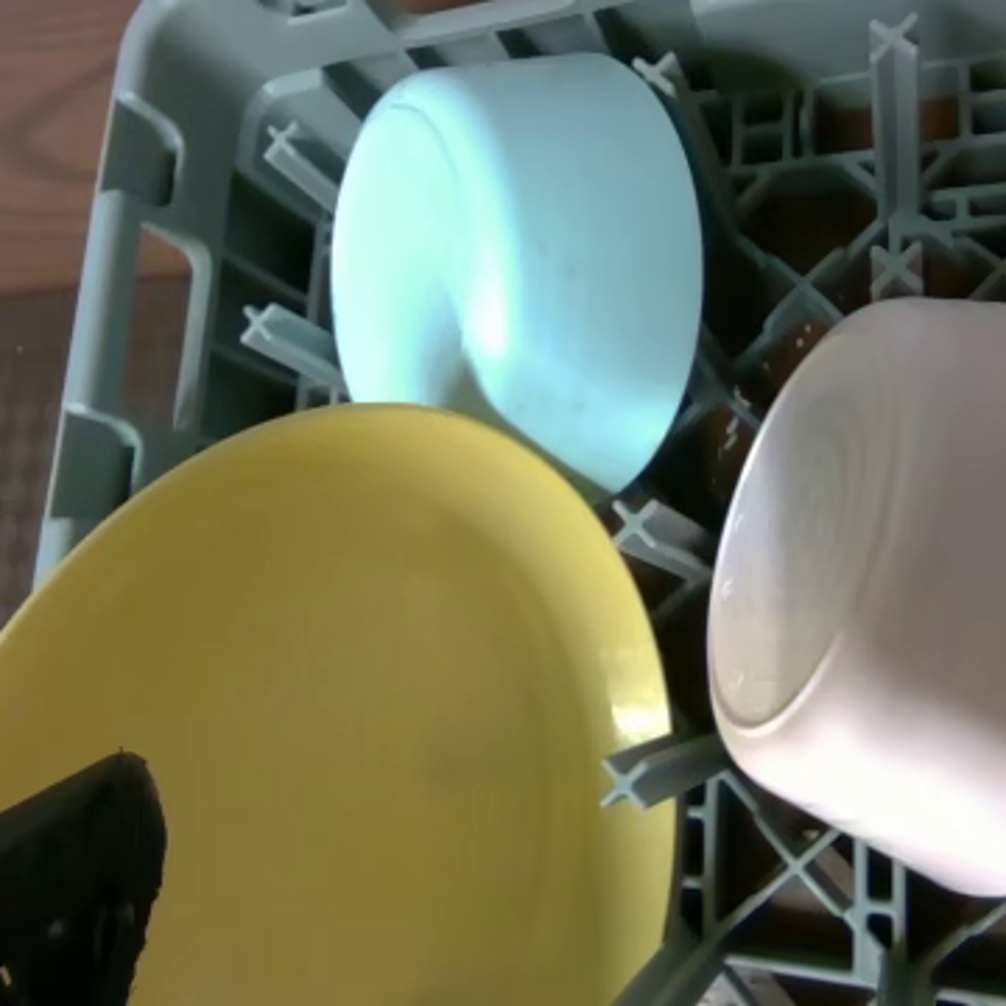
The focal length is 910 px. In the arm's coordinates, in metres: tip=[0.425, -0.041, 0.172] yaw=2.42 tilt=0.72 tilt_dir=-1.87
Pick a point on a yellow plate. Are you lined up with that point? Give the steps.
Yellow plate: pixel (378, 856)
Going straight down, the gripper lands at: (738, 773)
Error right in the picture ~ -0.082 m
Error up in the picture ~ -0.022 m
Picture right, in the arm's axes = (cos(yaw), sin(yaw)) = (cos(2.42), sin(2.42)) = (-0.751, 0.661)
Picture up, in the arm's axes = (-sin(yaw), cos(yaw)) = (-0.661, -0.751)
Move = error right * picture right + error up * picture up = -0.082 * (-0.751, 0.661) + (-0.022) * (-0.661, -0.751) = (0.076, -0.038) m
Target = tip + move = (0.425, -0.041) + (0.076, -0.038) = (0.501, -0.079) m
Length of the move = sqrt(0.076**2 + (-0.038)**2) = 0.085 m
Lined up (within 0.02 m)? 0.085 >= 0.02, so no
